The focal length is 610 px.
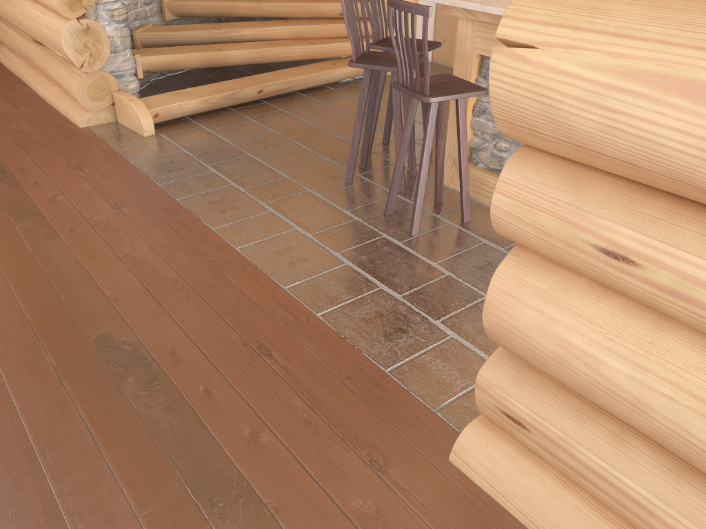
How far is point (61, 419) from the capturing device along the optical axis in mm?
2426

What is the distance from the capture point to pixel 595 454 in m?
1.83

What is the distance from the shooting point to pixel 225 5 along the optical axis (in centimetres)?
646

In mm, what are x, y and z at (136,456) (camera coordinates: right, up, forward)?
(-804, -714, 2275)

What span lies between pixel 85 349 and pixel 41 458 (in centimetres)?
63

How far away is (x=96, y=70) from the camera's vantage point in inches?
201

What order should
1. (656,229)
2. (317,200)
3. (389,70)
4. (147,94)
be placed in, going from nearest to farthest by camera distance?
(656,229) < (389,70) < (317,200) < (147,94)

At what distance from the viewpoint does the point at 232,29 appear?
624cm

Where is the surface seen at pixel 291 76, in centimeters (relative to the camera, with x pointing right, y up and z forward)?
(-61, 187, 609)

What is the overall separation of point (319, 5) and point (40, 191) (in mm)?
3740

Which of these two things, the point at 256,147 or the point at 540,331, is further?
the point at 256,147

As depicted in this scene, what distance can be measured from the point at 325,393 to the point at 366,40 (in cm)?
260

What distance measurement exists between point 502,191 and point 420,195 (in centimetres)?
185

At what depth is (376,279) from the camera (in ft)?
10.9

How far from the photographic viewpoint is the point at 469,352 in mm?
2814

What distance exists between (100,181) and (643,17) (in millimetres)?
3875

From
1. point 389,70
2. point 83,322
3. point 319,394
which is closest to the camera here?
point 319,394

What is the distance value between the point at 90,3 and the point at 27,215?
2.05 meters

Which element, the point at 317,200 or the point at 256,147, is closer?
the point at 317,200

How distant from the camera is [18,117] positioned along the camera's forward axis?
18.1 feet

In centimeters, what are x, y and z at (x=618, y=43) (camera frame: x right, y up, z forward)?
(59, 50, 137)

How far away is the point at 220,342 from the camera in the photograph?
2847mm

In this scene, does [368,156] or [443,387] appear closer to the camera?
[443,387]
